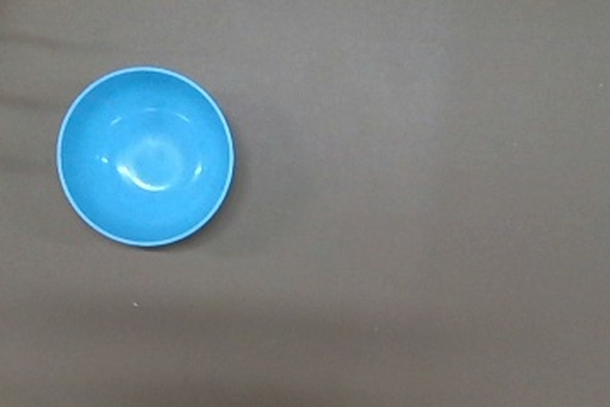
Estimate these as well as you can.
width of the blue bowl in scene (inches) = 5
